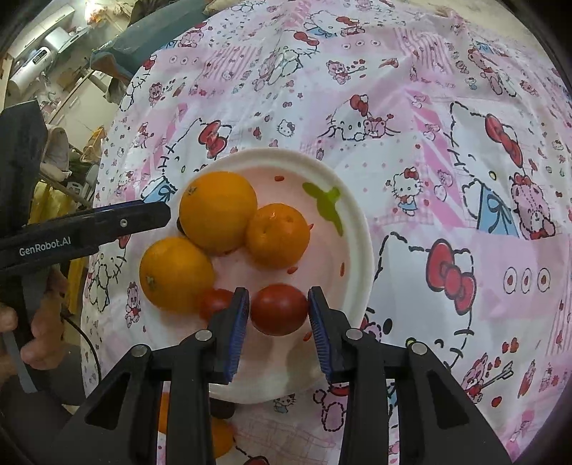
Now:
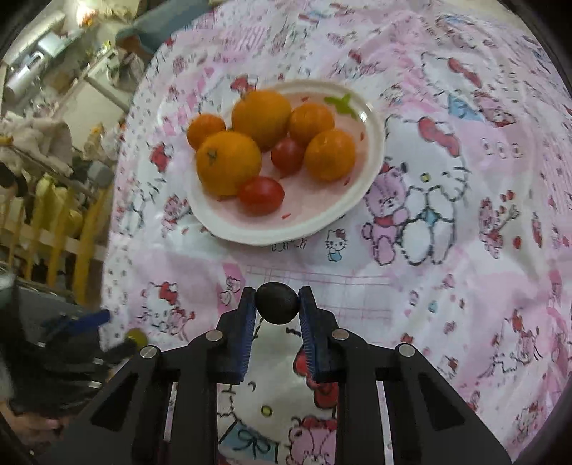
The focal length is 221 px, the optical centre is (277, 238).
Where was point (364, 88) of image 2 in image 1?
[365, 166]
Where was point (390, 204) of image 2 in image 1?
hidden
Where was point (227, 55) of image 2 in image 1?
[206, 87]
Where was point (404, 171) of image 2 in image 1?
[386, 330]
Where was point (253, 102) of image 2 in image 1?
[200, 201]
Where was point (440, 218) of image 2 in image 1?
hidden
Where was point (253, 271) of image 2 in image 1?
hidden
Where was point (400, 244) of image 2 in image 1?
hidden
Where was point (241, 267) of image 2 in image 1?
hidden
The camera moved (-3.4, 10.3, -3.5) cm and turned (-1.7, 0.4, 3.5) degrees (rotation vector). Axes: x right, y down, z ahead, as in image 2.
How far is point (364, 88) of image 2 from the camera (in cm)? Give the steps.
In image 1: (365, 166)
Lens distortion: too large to triangulate
Depth by eye ≈ 19.1 cm
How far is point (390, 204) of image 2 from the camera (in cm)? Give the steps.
In image 1: hidden, so can't triangulate
Depth by eye ≈ 14.8 cm
